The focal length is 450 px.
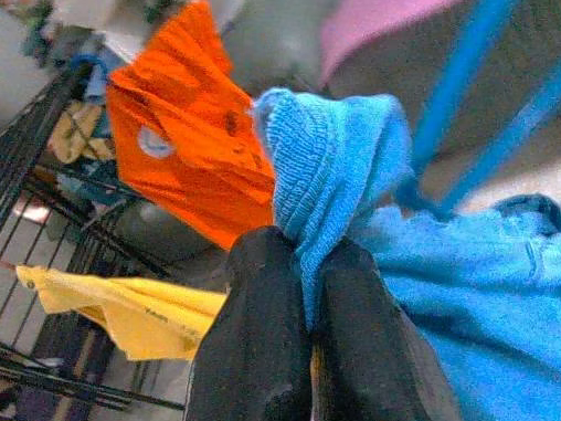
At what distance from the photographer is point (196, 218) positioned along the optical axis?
38.85 inches

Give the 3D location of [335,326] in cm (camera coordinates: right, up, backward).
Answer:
(0.8, -1.7, -6.7)

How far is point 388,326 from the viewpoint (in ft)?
0.213

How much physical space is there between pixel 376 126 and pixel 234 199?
2.841 feet

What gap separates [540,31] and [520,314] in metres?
0.770

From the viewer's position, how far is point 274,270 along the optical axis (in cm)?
7.3

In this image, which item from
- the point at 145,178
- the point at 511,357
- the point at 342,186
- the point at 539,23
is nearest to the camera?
the point at 342,186

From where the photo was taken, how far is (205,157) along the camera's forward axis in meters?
0.853

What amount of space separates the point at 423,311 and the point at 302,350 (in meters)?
0.060

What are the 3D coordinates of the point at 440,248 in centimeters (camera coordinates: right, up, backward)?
(4.3, -1.0, -12.1)

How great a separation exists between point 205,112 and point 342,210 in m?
0.834

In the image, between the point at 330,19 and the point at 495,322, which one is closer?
the point at 495,322

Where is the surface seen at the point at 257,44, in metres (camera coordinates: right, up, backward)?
(-0.048, 0.345, -0.941)

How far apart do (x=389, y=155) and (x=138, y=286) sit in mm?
553

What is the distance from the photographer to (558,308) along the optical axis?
0.408ft

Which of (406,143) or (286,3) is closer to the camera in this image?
(406,143)

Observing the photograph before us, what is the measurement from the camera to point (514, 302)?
0.122 meters

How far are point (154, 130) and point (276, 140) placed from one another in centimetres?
83.0

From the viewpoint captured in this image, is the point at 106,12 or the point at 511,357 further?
the point at 106,12

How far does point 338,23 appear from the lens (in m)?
0.921

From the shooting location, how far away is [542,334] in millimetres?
116

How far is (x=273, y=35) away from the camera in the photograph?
92.9 cm

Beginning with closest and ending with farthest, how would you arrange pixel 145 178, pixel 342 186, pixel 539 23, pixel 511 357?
1. pixel 342 186
2. pixel 511 357
3. pixel 539 23
4. pixel 145 178
